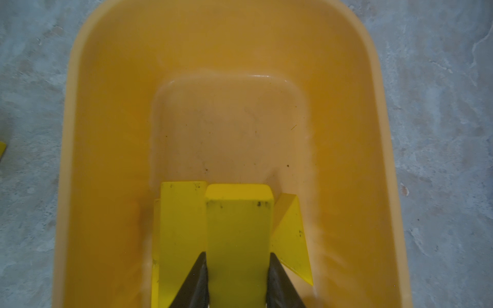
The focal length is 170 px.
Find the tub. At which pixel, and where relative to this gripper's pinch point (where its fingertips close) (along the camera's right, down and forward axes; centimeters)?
(87, 133), offset (-7.7, -6.3, -0.8)

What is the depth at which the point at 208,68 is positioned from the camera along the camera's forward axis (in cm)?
13.6

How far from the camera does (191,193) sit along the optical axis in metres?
0.102

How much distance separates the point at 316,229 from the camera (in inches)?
5.27

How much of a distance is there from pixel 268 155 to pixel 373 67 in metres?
0.079

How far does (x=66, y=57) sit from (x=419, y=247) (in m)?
0.324

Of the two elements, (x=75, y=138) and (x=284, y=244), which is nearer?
(x=75, y=138)

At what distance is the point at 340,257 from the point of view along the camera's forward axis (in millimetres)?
121

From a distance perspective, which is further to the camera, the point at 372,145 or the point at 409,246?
the point at 409,246

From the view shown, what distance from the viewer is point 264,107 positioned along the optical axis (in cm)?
13.9

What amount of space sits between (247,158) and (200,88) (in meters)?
0.064

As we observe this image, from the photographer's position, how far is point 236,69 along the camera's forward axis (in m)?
0.137

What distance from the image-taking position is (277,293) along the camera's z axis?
5.6 centimetres

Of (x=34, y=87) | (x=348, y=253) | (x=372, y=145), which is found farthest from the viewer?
(x=34, y=87)

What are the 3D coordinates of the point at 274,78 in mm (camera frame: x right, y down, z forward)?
(28, -63, 140)

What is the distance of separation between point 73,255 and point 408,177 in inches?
9.17

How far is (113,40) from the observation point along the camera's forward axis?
0.090 meters

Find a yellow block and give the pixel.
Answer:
(239, 227)

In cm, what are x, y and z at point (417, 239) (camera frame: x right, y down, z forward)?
(14.7, 6.1, 14.2)
